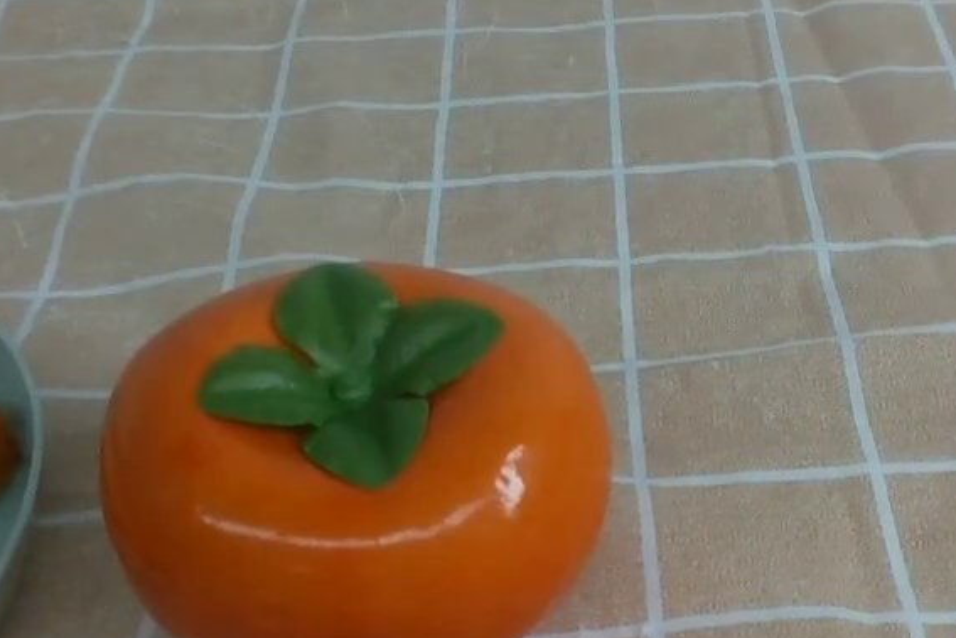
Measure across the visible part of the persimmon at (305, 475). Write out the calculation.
Real size: about 8.6 cm
Endpoints: (100, 475), (609, 475)
Size in the image = 609 - 100 = 509 px
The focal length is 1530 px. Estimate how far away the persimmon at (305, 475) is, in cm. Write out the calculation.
Distance = focal length * real size / size in the image = 1530 * 8.6 / 509 = 25.9 cm
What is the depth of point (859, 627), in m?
0.280
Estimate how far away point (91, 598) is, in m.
0.299
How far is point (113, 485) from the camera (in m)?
0.258
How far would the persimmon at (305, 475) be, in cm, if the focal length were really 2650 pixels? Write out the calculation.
Distance = focal length * real size / size in the image = 2650 * 8.6 / 509 = 44.8 cm
